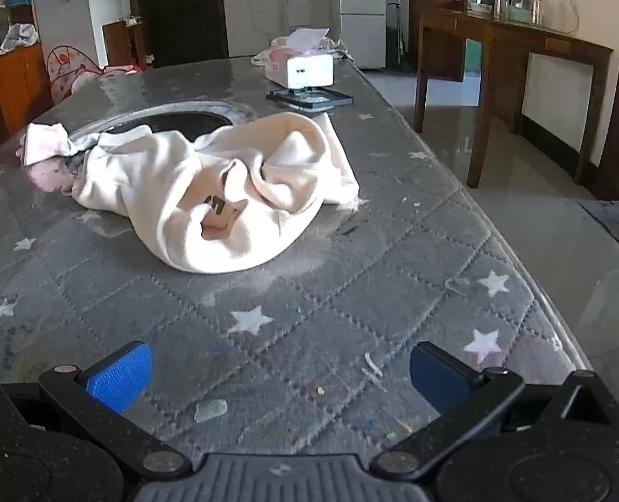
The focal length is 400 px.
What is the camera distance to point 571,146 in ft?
6.147

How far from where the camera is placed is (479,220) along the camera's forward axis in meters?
0.309

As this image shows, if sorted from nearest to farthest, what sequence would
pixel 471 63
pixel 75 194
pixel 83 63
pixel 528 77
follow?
pixel 75 194, pixel 528 77, pixel 83 63, pixel 471 63

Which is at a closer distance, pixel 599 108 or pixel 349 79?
pixel 349 79

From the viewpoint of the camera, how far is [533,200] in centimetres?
170.5

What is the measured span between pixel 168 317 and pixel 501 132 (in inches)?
107.98

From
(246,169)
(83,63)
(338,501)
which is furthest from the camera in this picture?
(83,63)

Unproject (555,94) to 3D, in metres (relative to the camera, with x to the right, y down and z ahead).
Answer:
(1.481, -0.916, 1.916)

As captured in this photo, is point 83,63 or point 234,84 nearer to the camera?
point 234,84

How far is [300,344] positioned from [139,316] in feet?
0.328

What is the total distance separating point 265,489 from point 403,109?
302.3 cm

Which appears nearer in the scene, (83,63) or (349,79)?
(349,79)

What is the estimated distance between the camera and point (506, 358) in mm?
197

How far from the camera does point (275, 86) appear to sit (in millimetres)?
670

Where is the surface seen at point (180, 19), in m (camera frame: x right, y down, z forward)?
(-1.406, -2.612, 3.771)

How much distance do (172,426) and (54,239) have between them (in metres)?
0.222

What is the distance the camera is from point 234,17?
380.4cm

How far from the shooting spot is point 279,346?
0.209 meters

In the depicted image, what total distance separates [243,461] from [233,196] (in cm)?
23.7

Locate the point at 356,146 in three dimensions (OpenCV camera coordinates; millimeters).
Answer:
(53, -114, 428)

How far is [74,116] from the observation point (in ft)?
2.096

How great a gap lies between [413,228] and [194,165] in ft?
0.575

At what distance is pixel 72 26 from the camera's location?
9.198ft
